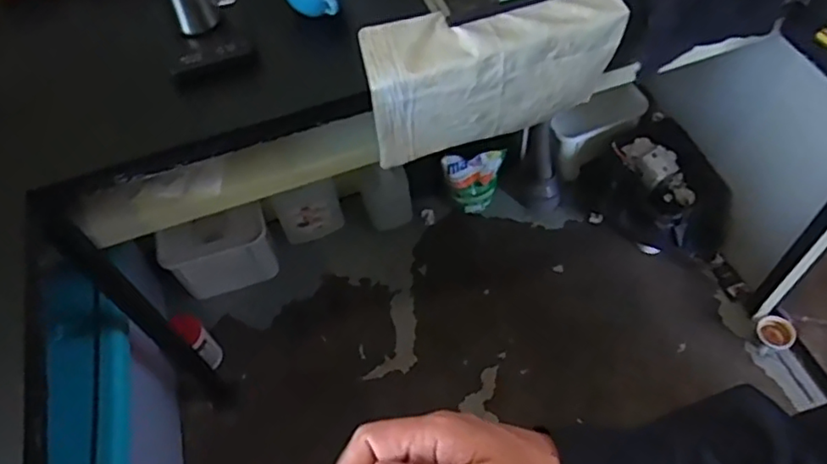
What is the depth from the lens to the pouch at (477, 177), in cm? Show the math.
Edge pixels: (441, 159), (505, 158)
True size parallel to the image plane ≈ 18.1 cm
Apparent size = sqrt((505 - 441)^2 + (159 - 158)^2) = 64 px
Focal length ≈ 620 px
Distance from the camera = focal length * true size / apparent size = 620 * 18.1 / 64 = 175.3 cm
